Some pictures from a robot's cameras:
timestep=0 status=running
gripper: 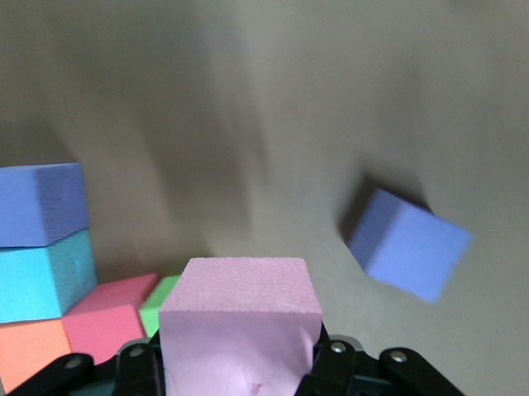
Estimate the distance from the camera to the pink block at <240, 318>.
Roughly 11.5cm from the viewpoint.
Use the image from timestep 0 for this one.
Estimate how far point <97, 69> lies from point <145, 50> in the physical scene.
roughly 4.5cm
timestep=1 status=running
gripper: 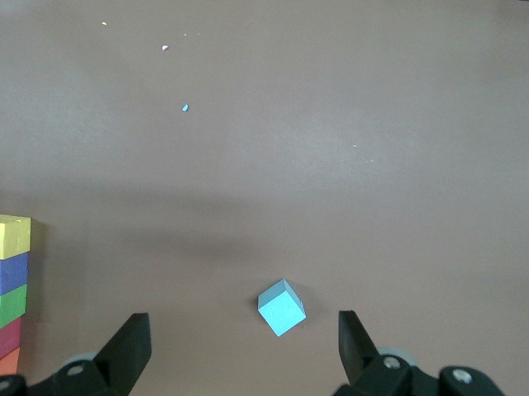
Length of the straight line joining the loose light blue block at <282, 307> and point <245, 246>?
Somewhere around 12.6cm.
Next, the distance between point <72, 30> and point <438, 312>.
It comes to 82.9cm.
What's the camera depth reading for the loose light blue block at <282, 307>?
I'd estimate 52.8cm.
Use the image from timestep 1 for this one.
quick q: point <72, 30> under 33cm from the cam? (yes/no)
No
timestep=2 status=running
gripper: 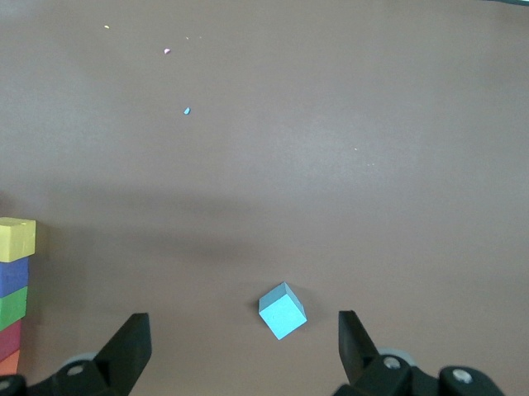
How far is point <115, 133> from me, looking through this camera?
Point <115, 133> sits about 56.7cm away.
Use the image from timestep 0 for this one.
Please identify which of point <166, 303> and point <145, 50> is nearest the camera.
Point <166, 303> sits closer.
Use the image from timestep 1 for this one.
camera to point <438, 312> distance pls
It's 58.7cm away.
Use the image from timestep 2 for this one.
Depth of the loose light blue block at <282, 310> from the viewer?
Roughly 52.8cm.
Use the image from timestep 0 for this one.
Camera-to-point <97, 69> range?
I'd estimate 27.3cm.
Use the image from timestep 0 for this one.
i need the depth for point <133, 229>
It's about 29.6cm away.
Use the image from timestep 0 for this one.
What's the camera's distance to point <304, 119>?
Point <304, 119> sits about 27.8cm away.
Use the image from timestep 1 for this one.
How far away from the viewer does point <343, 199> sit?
The camera is 57.1cm from point <343, 199>.
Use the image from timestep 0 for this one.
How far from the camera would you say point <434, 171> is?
The depth is 28.4cm.
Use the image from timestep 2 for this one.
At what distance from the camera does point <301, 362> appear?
Close to 59.7cm.
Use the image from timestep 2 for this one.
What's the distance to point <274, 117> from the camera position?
56.2cm, roughly.
